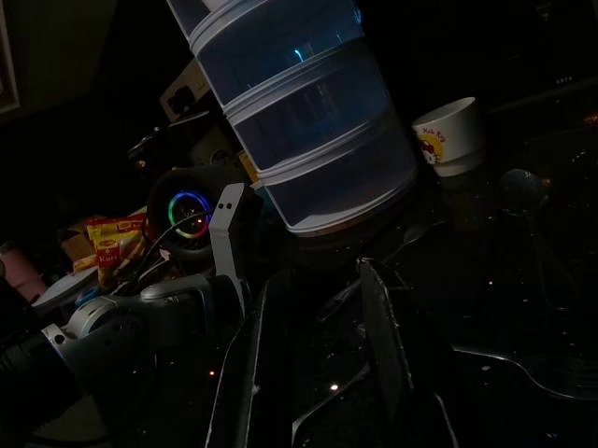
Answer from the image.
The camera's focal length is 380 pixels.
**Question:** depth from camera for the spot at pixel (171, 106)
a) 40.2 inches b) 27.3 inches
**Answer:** a

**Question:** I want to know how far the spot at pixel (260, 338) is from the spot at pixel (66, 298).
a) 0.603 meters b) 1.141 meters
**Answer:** b

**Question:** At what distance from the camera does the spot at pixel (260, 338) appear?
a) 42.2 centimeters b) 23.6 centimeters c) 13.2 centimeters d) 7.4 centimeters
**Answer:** d

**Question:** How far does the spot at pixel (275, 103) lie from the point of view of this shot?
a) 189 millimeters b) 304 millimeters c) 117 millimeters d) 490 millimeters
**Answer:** d

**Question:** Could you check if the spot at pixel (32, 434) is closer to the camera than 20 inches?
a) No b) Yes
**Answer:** b

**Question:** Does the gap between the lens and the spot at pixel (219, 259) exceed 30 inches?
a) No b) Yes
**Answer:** a

